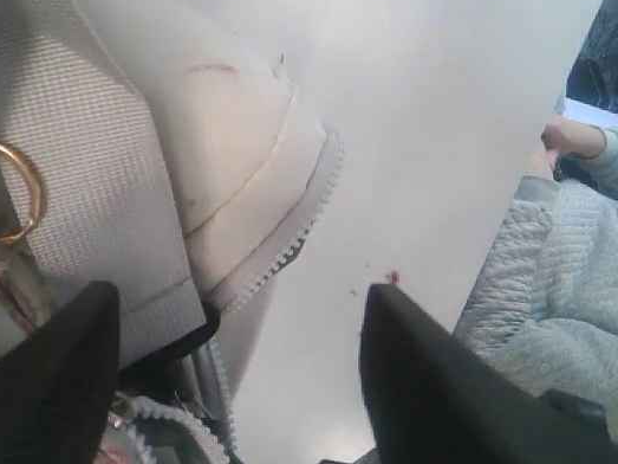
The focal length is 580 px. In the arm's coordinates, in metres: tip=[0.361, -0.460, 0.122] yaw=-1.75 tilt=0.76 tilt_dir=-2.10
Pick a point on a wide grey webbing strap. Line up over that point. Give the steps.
Wide grey webbing strap: at (57, 100)
Where the gripper would land: (105, 196)
Gap right in the picture ≈ -0.005 m
Gap up in the picture ≈ 0.028 m
Picture right, in the arm's axes = (cos(yaw), sin(yaw)) = (cos(-1.75), sin(-1.75)) = (-0.178, -0.984)
Picture up, in the arm's axes = (-sin(yaw), cos(yaw)) = (0.984, -0.178)
Move = gap right · picture right + gap up · picture up = -0.005 · (-0.178, -0.984) + 0.028 · (0.984, -0.178) = (0.028, 0.000) m
Target = tip + move = (0.361, -0.460) + (0.028, 0.000) = (0.389, -0.460) m
Distance to move = √(0.028² + 0.000²) = 0.028 m
Lined up before moving (within 0.02 m)? 0.028 ≥ 0.02, so no
